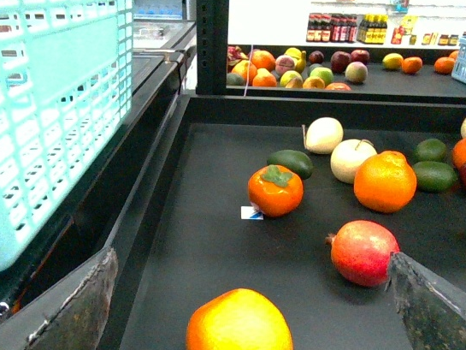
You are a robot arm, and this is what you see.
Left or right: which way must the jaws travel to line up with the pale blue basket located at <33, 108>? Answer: The lateral correction needed for the pale blue basket located at <33, 108> is to the left.
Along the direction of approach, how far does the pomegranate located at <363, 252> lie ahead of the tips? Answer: Ignoring sideways offset, the pomegranate located at <363, 252> is ahead of the fingertips along the approach axis by 9.4 inches.
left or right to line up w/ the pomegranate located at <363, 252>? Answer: From the hand's current position, the pomegranate located at <363, 252> is to the right.
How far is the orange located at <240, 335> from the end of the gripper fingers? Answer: Measured from the fingertips, the orange located at <240, 335> is 8.5 inches away.
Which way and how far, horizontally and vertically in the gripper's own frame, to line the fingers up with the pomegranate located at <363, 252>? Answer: In the end effector's frame, pointing the fingers straight at the pomegranate located at <363, 252> calls for a shift of 6.4 inches right and 7.9 inches down.
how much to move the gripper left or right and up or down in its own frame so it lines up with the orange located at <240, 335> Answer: In the tool frame, pointing the fingers straight at the orange located at <240, 335> calls for a shift of 0.3 inches right and 7.2 inches down.
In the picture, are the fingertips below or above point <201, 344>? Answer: In the picture, the fingertips are above point <201, 344>.
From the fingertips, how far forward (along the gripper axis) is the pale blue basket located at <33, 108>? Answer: The pale blue basket located at <33, 108> lies ahead of the gripper tips, along the gripper axis, by 6.0 inches.
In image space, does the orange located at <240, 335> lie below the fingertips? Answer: Yes.
